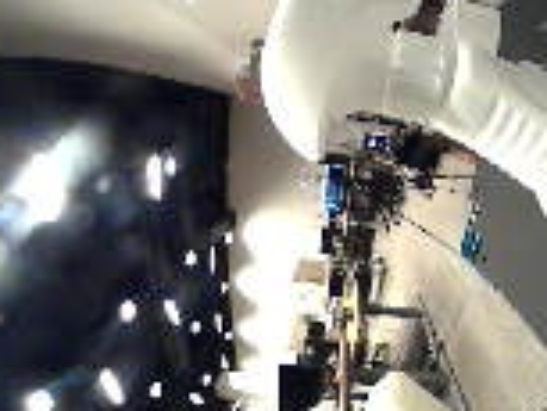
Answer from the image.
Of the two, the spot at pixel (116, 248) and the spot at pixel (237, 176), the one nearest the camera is the spot at pixel (116, 248).
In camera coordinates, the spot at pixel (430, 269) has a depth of 220 cm.
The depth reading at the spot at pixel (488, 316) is 118 cm.
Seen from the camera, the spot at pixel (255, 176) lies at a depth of 603 cm.
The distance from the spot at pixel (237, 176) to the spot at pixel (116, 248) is 310 cm.
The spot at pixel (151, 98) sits 410 cm from the camera.
